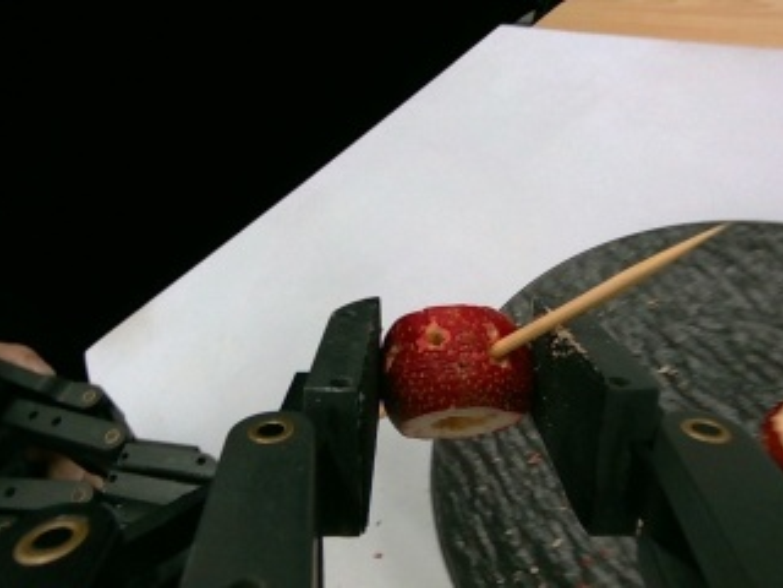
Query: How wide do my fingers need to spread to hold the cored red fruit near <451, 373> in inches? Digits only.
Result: 1.0
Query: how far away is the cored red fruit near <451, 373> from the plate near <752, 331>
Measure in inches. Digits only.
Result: 7.1
